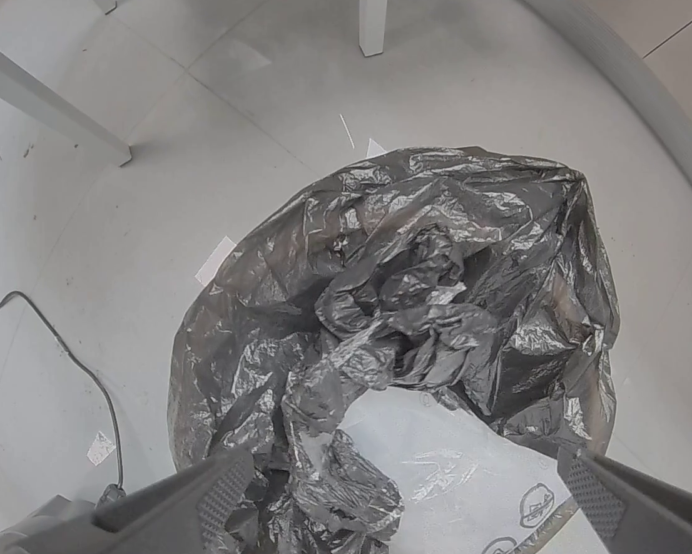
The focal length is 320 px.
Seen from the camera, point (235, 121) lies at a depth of 40.1 cm.
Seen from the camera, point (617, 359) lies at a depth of 37.1 cm.
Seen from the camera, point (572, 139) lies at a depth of 38.5 cm.
